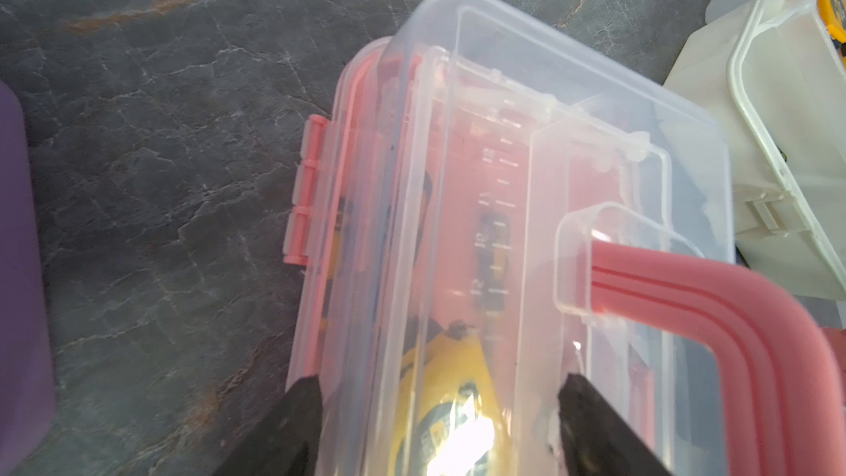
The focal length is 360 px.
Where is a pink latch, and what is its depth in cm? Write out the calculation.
Pixel: (296, 235)
Edges: (294, 263), (316, 114)
Size in the image = sqrt((316 - 294)**2 + (263 - 114)**2) = 151 px
True size ~ 6.7 cm
Depth = focal length * true size / size in the image = 360 * 6.7 / 151 = 16.0 cm
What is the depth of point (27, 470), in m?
0.133
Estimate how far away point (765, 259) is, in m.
0.354
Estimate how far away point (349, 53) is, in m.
0.210
